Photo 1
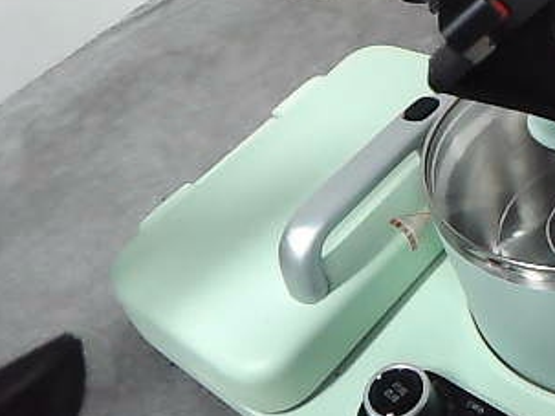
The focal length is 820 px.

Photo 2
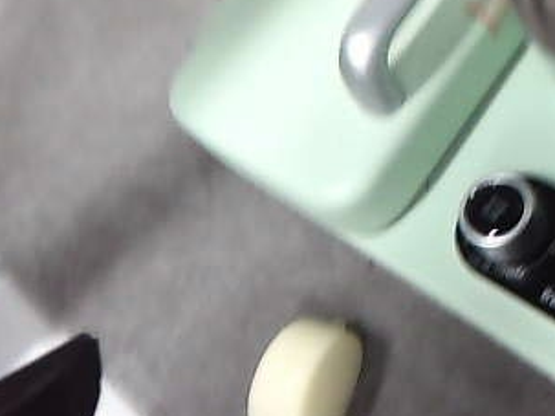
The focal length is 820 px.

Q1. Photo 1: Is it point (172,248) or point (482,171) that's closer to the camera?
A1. point (482,171)

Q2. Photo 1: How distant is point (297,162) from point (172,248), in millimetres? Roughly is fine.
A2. 90

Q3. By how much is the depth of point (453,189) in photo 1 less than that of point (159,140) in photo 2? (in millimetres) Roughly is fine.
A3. 202

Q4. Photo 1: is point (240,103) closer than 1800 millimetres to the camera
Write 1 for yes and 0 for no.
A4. 1

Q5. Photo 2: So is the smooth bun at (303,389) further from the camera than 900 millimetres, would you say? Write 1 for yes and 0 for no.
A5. 0

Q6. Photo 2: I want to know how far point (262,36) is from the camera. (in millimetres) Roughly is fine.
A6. 432

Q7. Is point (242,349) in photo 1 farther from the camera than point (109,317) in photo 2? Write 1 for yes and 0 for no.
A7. 0

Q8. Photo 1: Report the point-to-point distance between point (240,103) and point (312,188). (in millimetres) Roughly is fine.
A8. 301

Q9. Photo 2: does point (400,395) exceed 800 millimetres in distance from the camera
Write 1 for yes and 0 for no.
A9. 0

